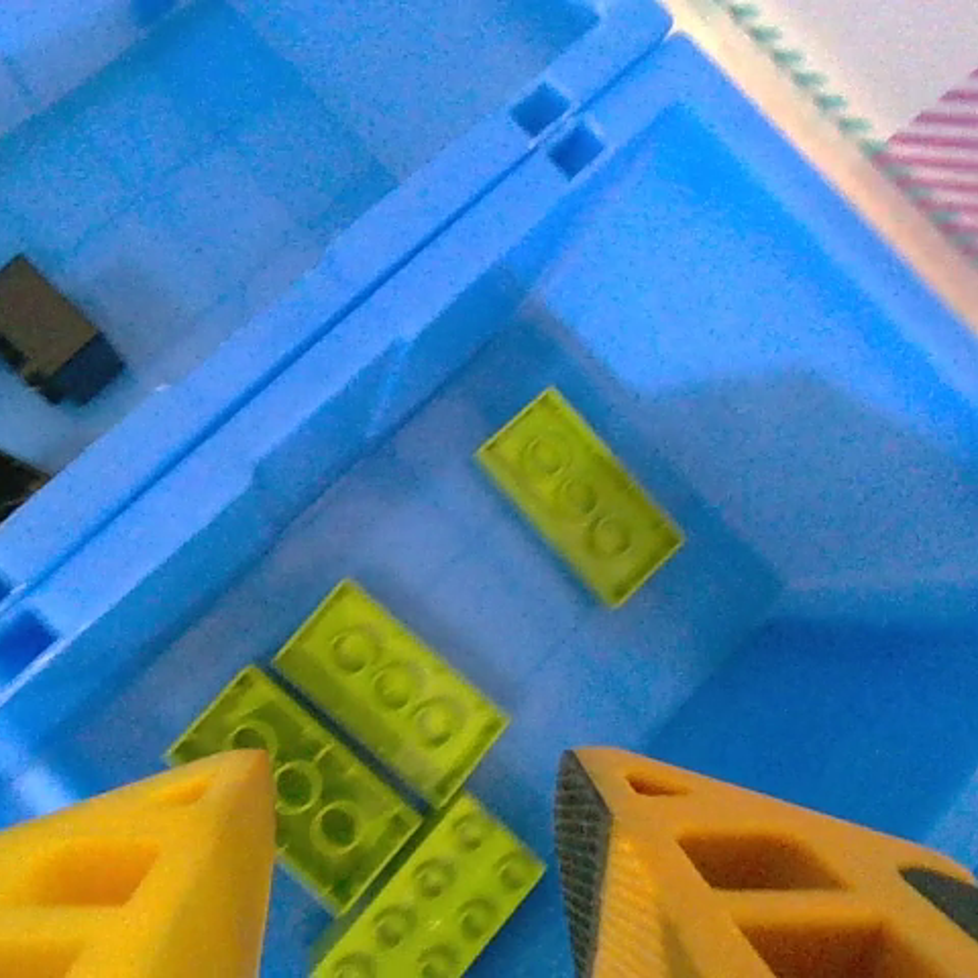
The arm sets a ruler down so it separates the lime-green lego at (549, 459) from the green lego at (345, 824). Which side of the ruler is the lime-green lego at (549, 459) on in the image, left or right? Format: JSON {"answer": "right"}
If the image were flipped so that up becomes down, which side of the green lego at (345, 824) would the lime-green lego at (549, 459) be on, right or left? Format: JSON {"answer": "right"}
